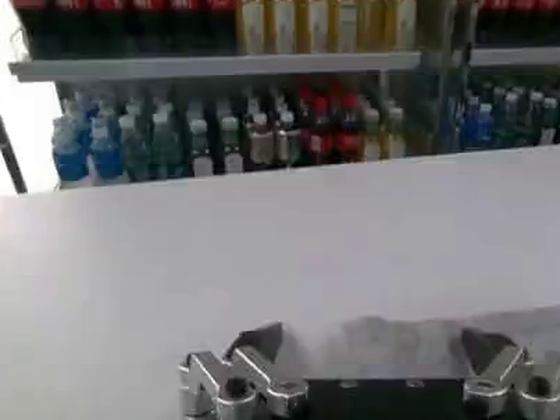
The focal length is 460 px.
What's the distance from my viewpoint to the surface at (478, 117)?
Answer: 1.203 m
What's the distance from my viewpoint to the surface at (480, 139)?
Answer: 1.224 m
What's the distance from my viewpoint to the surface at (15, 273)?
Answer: 0.281 m
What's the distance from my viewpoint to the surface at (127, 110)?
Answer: 1.133 m
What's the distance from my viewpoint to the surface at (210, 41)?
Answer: 1.050 m
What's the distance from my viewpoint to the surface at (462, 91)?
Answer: 1.064 m
